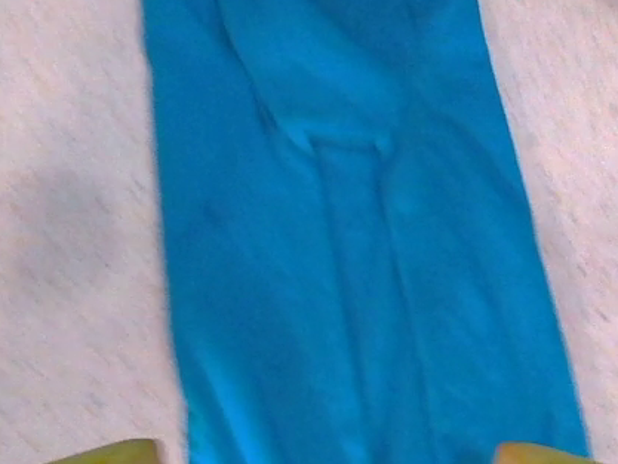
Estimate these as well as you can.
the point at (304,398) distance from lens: 33.6 centimetres
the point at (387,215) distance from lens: 37.7 centimetres
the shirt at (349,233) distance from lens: 37.4 centimetres
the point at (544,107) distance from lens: 41.5 centimetres
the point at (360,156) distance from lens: 39.2 centimetres
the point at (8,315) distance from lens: 35.3 centimetres
